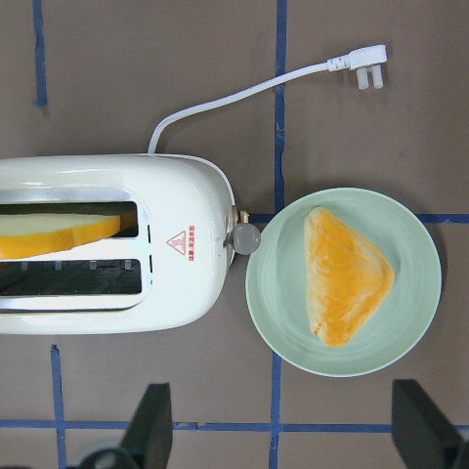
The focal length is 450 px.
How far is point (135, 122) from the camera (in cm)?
46.1
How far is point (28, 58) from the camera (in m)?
0.455
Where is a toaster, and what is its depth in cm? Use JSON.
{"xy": [151, 277], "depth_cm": 32.6}
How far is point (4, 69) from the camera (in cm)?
45.7
